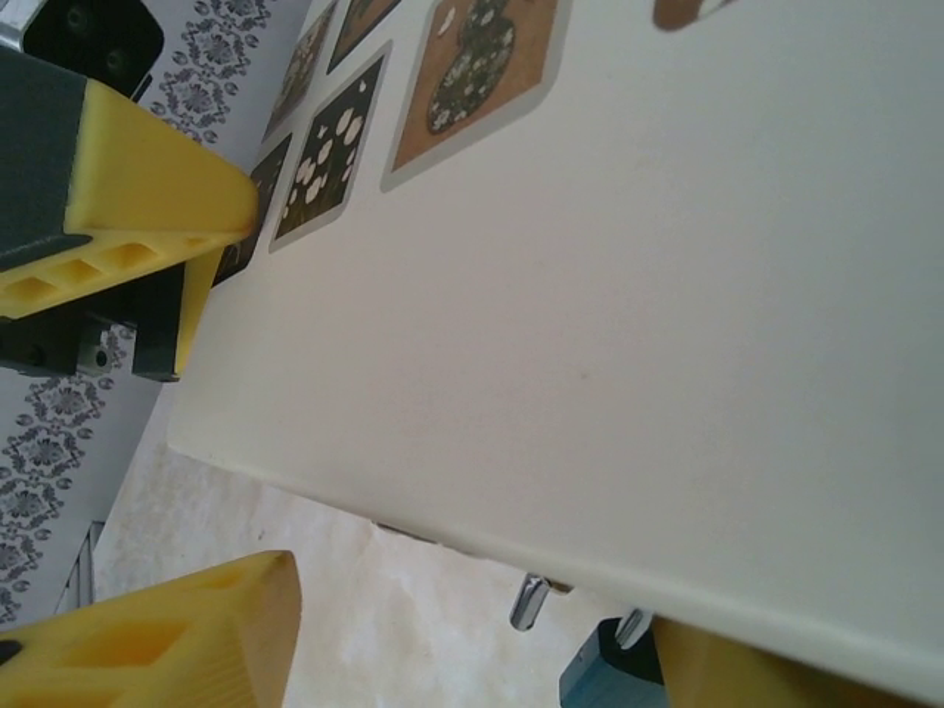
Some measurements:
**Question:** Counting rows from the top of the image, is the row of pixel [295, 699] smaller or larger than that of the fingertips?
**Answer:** Larger

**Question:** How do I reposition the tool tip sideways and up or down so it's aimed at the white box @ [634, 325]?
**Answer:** Right by 1.1 cm, up by 5.6 cm

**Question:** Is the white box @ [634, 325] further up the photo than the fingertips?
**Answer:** Yes

